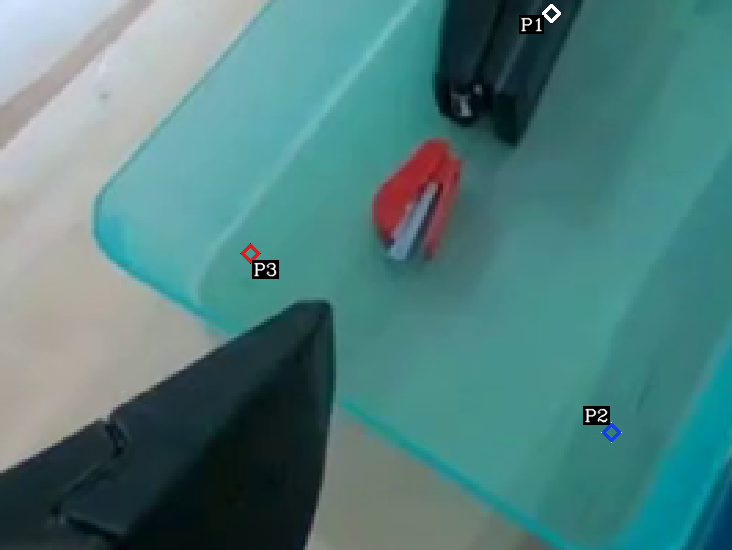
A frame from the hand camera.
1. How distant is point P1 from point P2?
approximately 0.154m
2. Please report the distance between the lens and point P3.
approximately 0.343m
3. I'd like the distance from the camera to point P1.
approximately 0.340m
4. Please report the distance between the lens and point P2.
approximately 0.306m
